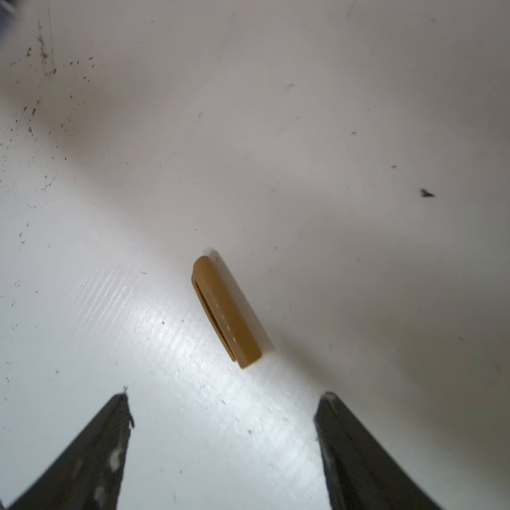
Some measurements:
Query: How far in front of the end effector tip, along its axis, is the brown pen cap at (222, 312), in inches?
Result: 2.2in
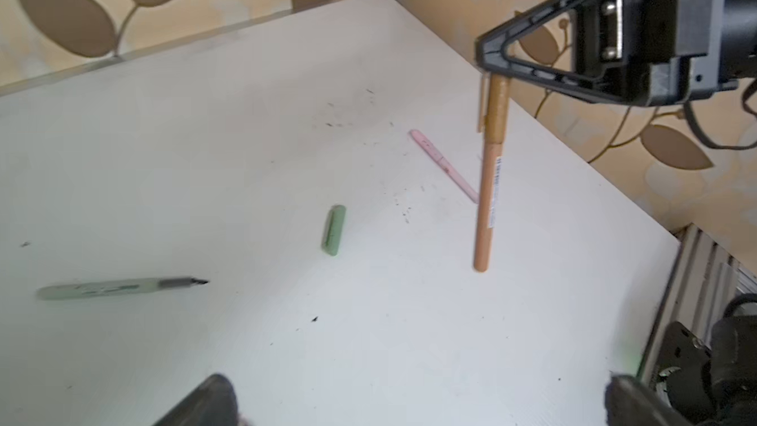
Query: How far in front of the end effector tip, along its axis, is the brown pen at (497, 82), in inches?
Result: 6.0in
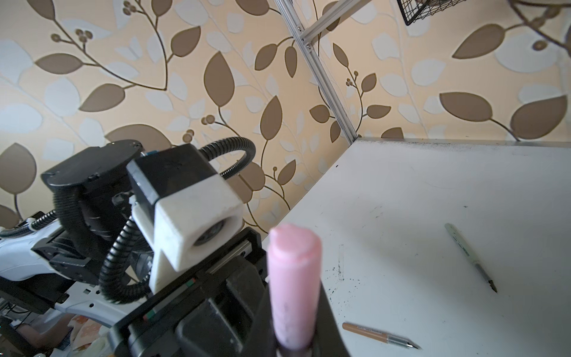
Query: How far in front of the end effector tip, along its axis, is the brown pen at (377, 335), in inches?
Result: 4.9in
